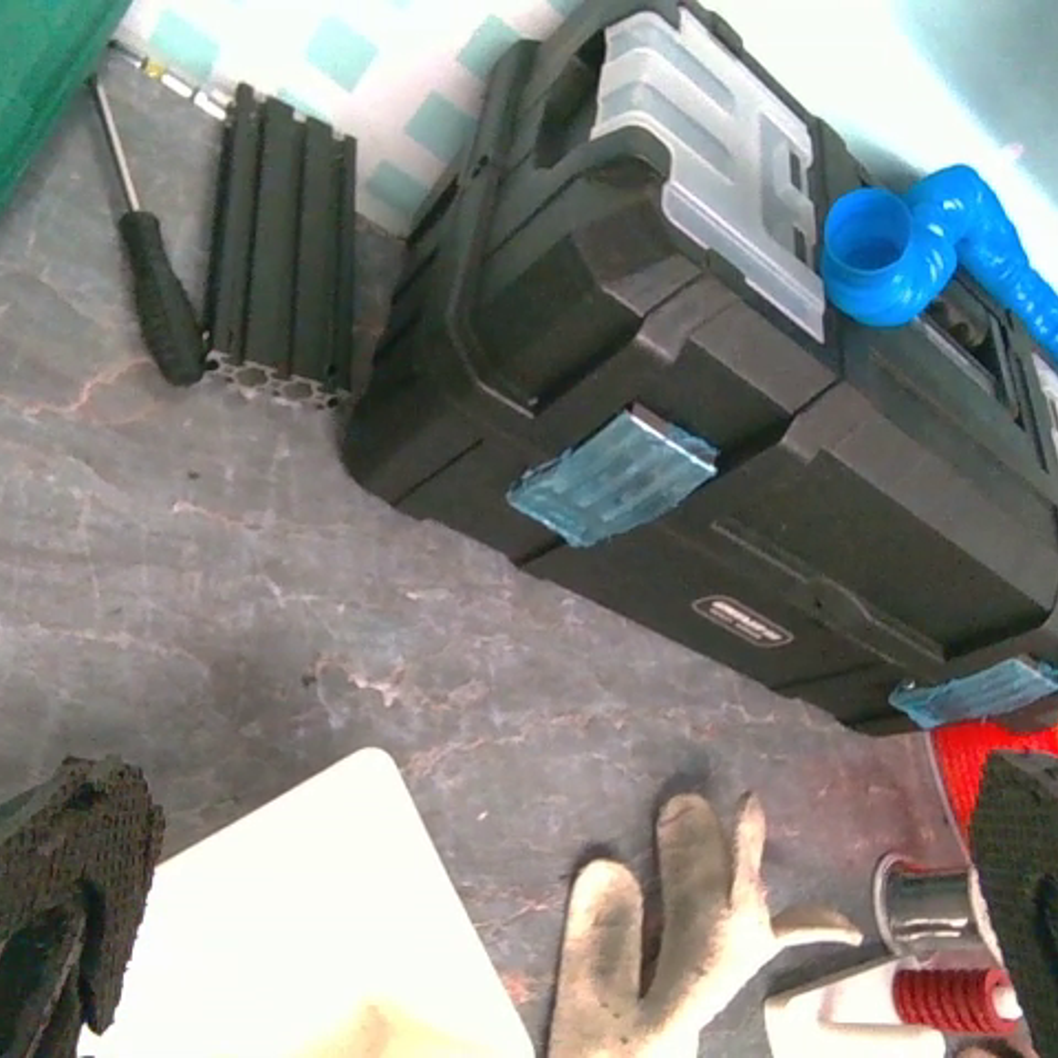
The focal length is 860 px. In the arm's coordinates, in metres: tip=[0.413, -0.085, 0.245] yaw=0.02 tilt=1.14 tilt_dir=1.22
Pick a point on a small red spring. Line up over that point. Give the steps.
Small red spring: at (948, 1001)
Going straight down, the gripper lands at: (93, 987)
Offset right in the picture ~ 0.392 m
Offset up in the picture ~ 0.008 m
Picture right, in the arm's axes = (cos(yaw), sin(yaw)) = (cos(0.02), sin(0.02)) = (1.000, 0.020)
Picture up, in the arm's axes = (-sin(yaw), cos(yaw)) = (-0.020, 1.000)
Move = offset right * picture right + offset up * picture up = 0.392 * (1.000, 0.020) + 0.008 * (-0.020, 1.000) = (0.392, 0.016) m
Target = tip + move = (0.413, -0.085) + (0.392, 0.016) = (0.805, -0.069) m
Length of the move = sqrt(0.392**2 + 0.016**2) = 0.392 m
Lined up to begin with (within 0.02 m)? 0.392 >= 0.02, so no
